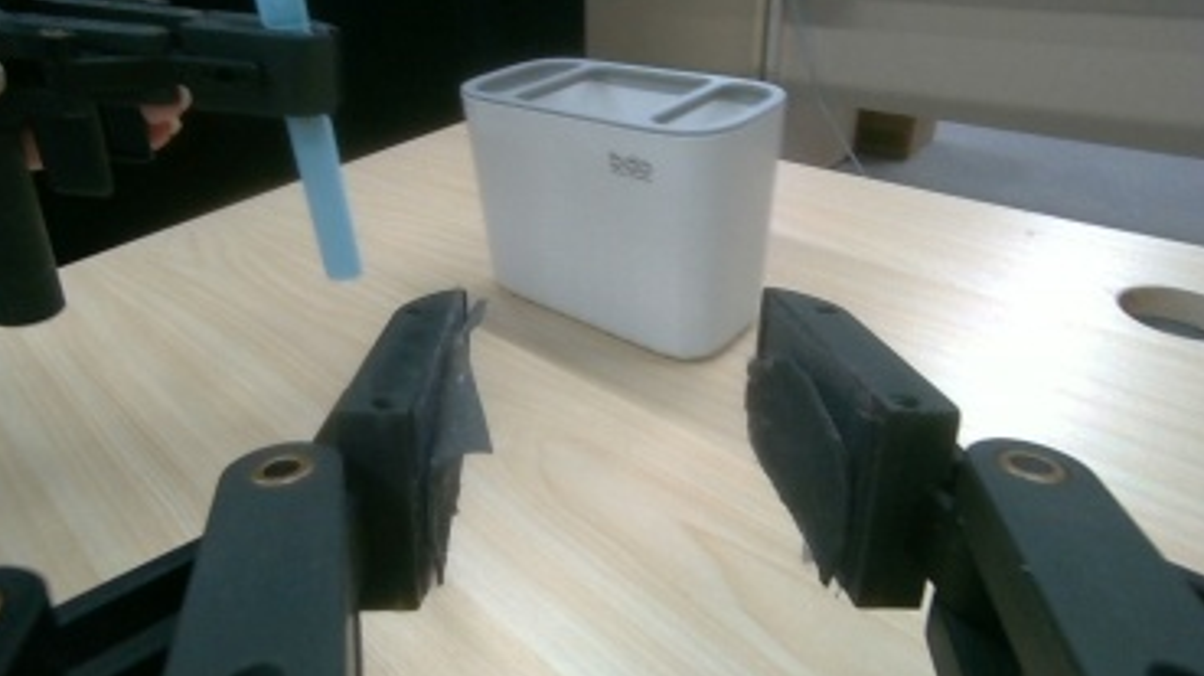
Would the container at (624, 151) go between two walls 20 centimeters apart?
yes
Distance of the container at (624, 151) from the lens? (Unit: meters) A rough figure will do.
0.29
